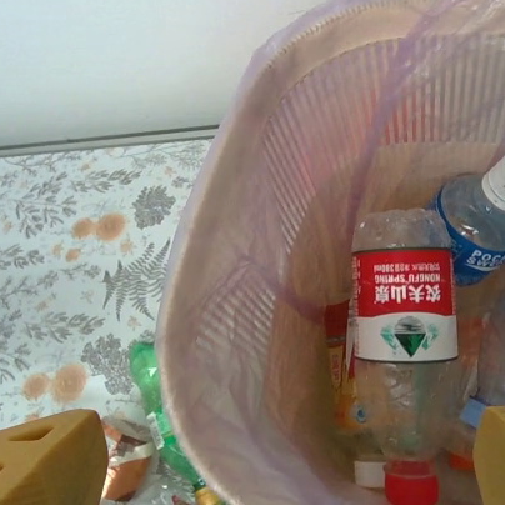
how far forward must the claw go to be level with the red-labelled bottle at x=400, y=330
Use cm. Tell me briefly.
The approach-axis offset between the TCP and the red-labelled bottle at x=400, y=330 is 16.1 centimeters.
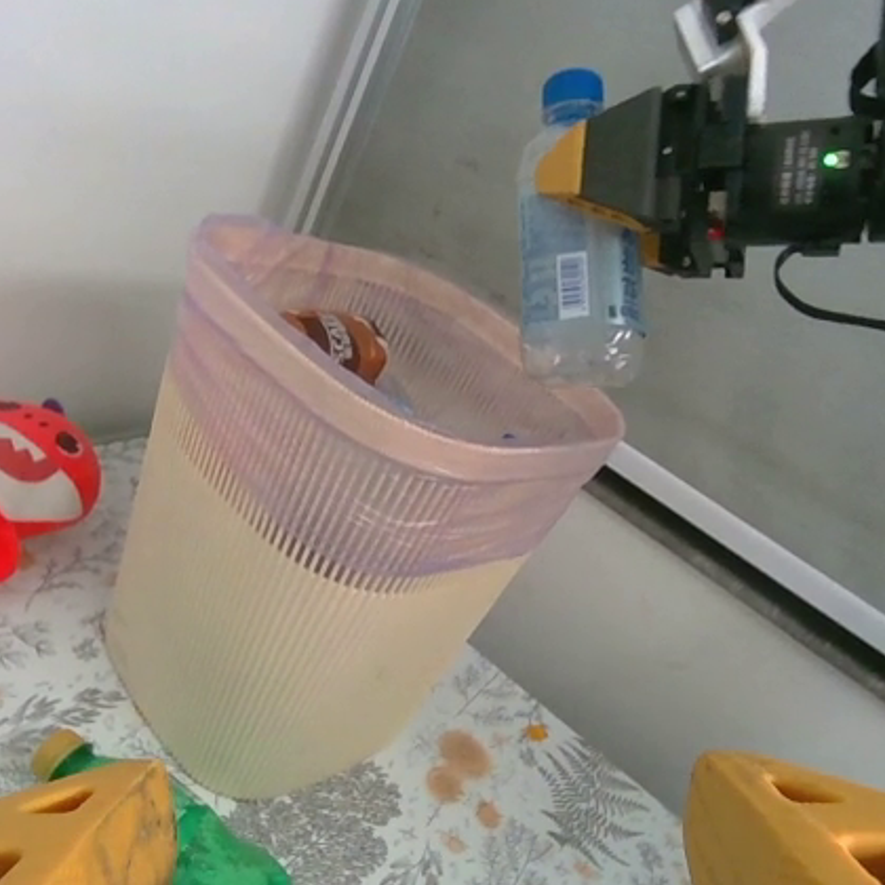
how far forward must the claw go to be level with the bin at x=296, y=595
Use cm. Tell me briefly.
The approach-axis offset between the TCP and the bin at x=296, y=595 is 30.3 centimeters.
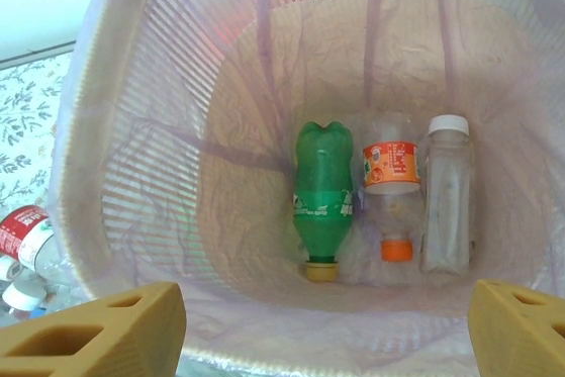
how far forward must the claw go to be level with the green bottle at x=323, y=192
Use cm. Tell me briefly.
The approach-axis offset between the TCP and the green bottle at x=323, y=192 is 27.6 centimeters.
